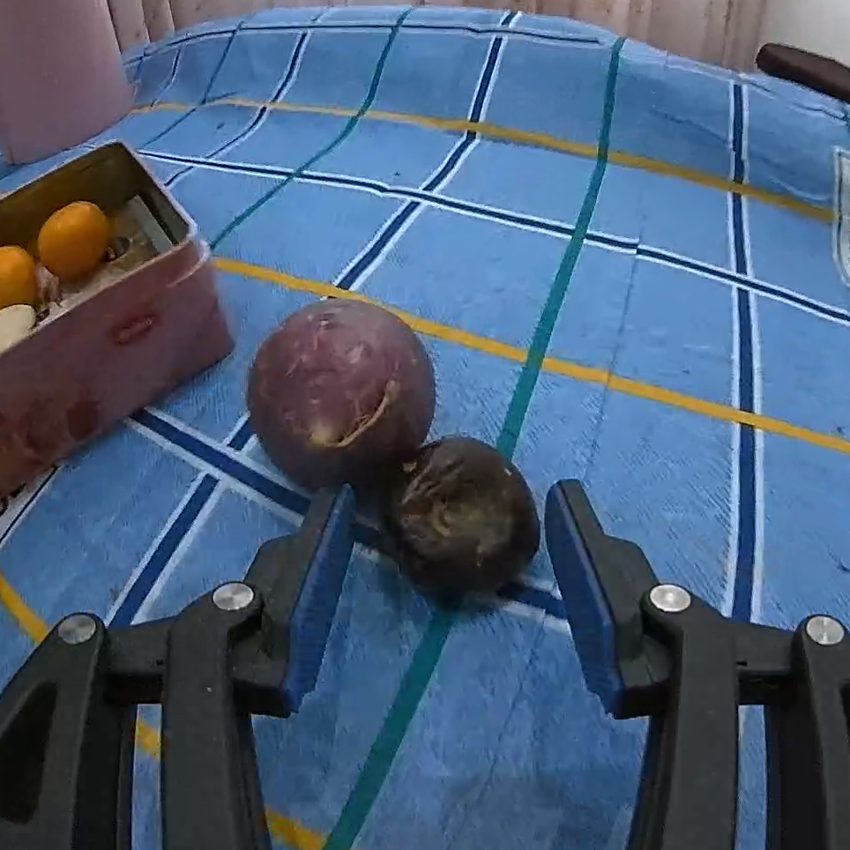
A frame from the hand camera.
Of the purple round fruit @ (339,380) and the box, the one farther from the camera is the box.
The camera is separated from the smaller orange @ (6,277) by 182 mm.
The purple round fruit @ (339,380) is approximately 46 mm in width.
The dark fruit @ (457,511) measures 35 mm across.
